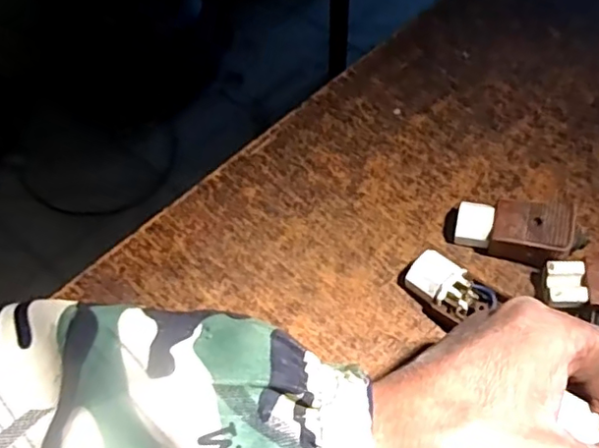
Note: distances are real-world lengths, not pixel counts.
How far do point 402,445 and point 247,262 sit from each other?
0.151 m

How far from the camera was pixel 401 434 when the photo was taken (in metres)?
0.187

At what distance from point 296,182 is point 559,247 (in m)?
0.145

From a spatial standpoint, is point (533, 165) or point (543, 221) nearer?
point (543, 221)

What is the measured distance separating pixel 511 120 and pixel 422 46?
7.7cm

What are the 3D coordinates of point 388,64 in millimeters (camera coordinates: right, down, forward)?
(56, -98, 384)

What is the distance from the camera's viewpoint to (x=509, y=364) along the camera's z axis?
19.8cm

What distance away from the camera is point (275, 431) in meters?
0.181

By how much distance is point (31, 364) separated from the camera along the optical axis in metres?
0.229

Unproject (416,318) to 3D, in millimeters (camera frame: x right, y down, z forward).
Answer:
(59, 48, 293)

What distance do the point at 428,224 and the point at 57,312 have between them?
7.25 inches

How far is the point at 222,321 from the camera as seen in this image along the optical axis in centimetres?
22.9

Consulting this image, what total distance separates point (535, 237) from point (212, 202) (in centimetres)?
17.1

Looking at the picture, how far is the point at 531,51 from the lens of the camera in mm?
386

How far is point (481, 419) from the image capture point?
0.188 metres

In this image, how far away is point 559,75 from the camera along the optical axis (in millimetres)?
374

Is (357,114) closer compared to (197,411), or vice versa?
(197,411)

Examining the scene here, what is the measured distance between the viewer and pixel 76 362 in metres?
0.213

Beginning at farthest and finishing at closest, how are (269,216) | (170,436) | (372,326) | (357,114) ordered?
(357,114) > (269,216) > (372,326) > (170,436)

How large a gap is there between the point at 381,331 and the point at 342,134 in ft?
0.409

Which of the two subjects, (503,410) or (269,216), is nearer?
(503,410)

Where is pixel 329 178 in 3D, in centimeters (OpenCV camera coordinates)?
(1.8, -2.4, 34.1)

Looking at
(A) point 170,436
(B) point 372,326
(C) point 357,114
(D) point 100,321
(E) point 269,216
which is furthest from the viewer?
(C) point 357,114
